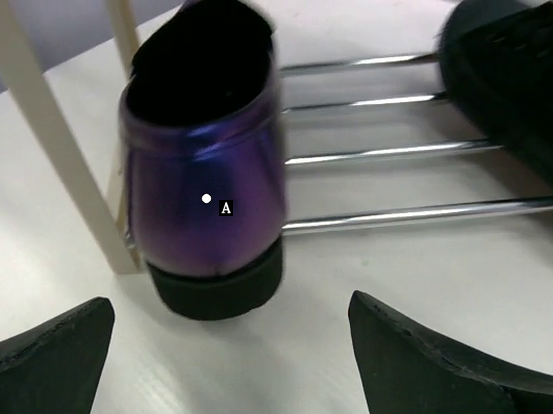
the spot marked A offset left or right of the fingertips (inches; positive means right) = -0.3
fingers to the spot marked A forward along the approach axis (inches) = 1.3
